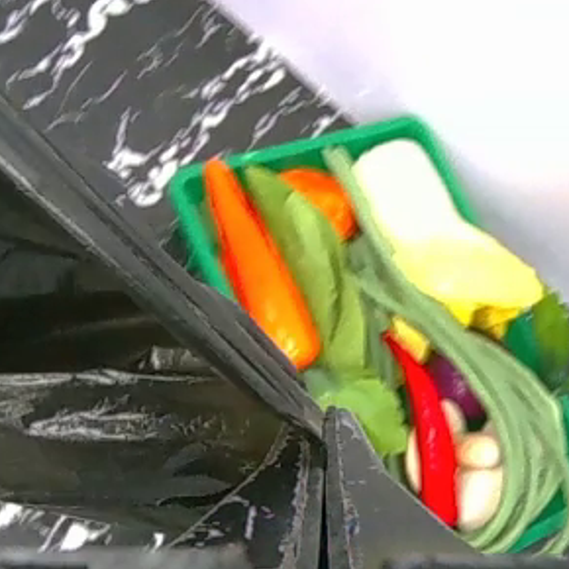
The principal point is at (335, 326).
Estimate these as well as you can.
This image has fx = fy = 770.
(1) Provide the 3D position vector of the orange vegetable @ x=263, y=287 in the camera's frame, axes x right, y down, z forward, in inches.
Solution: (-2.1, -1.1, 22.5)
